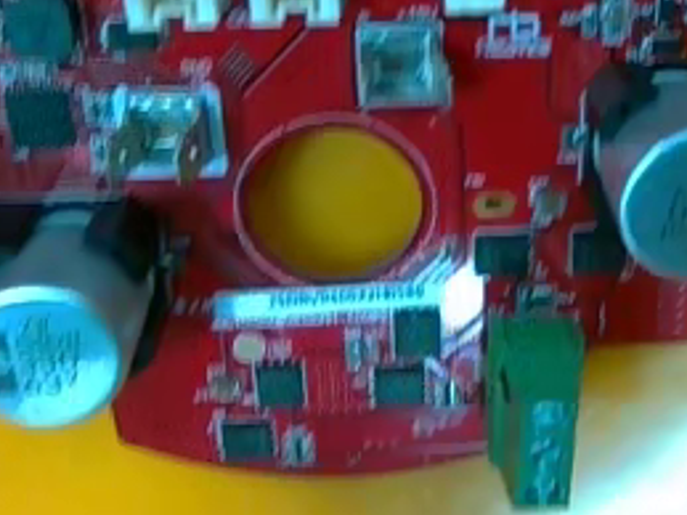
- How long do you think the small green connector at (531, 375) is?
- 2.0 cm.
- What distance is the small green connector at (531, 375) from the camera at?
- 11.0 cm.
